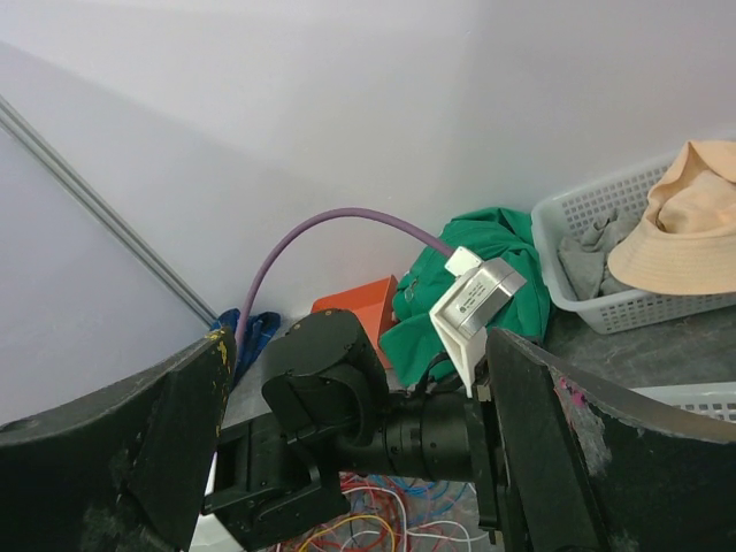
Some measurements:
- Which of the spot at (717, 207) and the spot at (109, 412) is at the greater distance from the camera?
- the spot at (717, 207)
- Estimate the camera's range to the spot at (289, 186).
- 865 mm
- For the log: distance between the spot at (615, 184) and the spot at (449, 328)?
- 581 mm
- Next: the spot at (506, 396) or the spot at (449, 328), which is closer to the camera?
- the spot at (506, 396)
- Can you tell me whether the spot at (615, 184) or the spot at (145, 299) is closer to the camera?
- the spot at (615, 184)
